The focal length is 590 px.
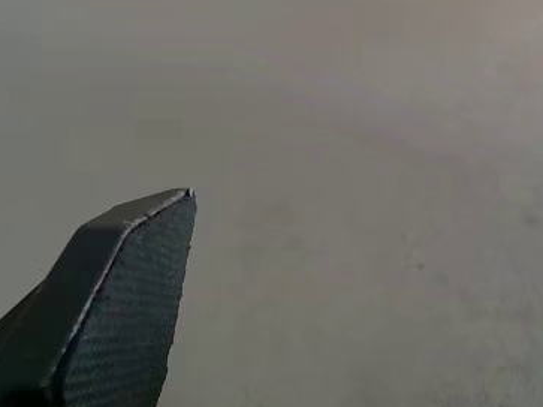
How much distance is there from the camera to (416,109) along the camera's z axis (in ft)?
0.909

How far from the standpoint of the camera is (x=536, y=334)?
0.174 m

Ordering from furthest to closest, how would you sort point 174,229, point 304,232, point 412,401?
point 304,232 → point 412,401 → point 174,229

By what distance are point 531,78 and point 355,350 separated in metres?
0.200

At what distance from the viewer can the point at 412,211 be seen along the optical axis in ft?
0.723

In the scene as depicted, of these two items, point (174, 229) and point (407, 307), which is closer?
point (174, 229)

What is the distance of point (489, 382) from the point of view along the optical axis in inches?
6.41

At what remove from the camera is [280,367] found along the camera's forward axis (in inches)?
6.72

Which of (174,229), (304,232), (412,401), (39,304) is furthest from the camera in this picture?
(304,232)

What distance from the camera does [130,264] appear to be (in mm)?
79

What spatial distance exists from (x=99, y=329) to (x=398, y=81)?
256 mm

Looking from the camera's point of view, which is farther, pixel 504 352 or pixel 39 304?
pixel 504 352

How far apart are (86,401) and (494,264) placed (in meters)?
0.162

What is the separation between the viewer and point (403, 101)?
283mm

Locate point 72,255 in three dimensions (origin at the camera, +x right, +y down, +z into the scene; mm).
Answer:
(-24, 6, 75)

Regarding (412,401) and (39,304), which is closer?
(39,304)

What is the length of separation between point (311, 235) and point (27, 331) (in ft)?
0.497

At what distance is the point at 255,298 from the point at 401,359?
0.163ft

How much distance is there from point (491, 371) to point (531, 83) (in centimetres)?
18.6

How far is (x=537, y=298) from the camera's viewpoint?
184 millimetres

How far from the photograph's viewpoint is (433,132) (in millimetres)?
262

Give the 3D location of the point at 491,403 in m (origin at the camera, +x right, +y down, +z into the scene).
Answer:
(0.059, 0.054, 0.158)

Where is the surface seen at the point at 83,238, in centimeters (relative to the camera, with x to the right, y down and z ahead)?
(-2.4, 0.4, 7.9)
